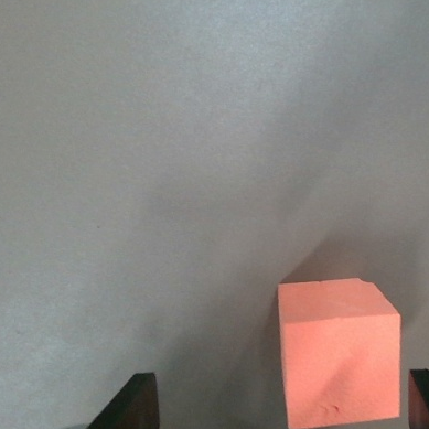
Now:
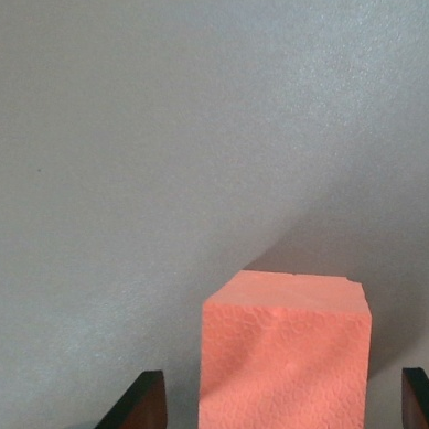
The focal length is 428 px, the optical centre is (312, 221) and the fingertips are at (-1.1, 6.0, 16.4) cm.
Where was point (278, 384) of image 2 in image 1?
[340, 369]
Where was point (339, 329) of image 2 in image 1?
[377, 326]
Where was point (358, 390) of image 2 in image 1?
[395, 364]
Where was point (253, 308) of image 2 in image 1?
[318, 321]
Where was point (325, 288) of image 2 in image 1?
[352, 292]
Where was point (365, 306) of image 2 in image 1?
[391, 306]
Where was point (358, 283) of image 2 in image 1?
[371, 283]
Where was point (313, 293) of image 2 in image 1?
[348, 299]
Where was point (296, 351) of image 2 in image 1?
[350, 345]
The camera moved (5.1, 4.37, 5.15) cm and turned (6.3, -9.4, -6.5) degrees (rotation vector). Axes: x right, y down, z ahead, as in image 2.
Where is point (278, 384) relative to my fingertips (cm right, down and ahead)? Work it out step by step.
Same point in image 1: (340, 369)
Lens distortion: small
Without the rotation = (340, 369) rotated by (-6.3, 9.4, 6.5) degrees = (394, 435)
Shift in x = 394 − 278 = 116 px
Pixels from centre = 394 − 312 = 82 px
Depth = (focal length × move right − pixels from centre × move ahead) / shift = (428 × 5.1 − 82 × 5.15) / 116 = (2182.8 − 422.3) / 116 = 1760.5 / 116 = 15.2 cm
Right of the camera = (x − centre x) × depth / focal length = (278 − 312) × 15.2 / 428 = -1.2 cm
Down from the camera = (y − centre y) × depth / focal length = (384 − 221) × 15.2 / 428 = 5.8 cm
From the fingertips = (right, down, depth) − fingertips = (-1.2, 5.8, 15.2) − (-1.1, 6.0, 16.4) = (-0.1, -0.2, -1.2) cm
Between the fingers? yes
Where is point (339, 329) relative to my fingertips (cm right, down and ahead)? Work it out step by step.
Same point in image 1: (377, 326)
Lens distortion: small
Without the rotation = (377, 326) rotated by (-6.3, 9.4, 6.5) degrees = (439, 394)
Shift in x = 439 − 339 = 100 px
Pixels from centre = 439 − 312 = 127 px
Depth = (focal length × move right − pixels from centre × move ahead) / shift = (428 × 5.1 − 127 × 5.15) / 100 = (2182.8 − 654.05) / 100 = 1528.75 / 100 = 15.3 cm
Right of the camera = (x − centre x) × depth / focal length = (339 − 312) × 15.3 / 428 = 1.0 cm
Down from the camera = (y − centre y) × depth / focal length = (329 − 221) × 15.3 / 428 = 3.9 cm
From the fingertips = (right, down, depth) − fingertips = (1.0, 3.9, 15.3) − (-1.1, 6.0, 16.4) = (2.1, -2.1, -1.1) cm
Between the fingers? no
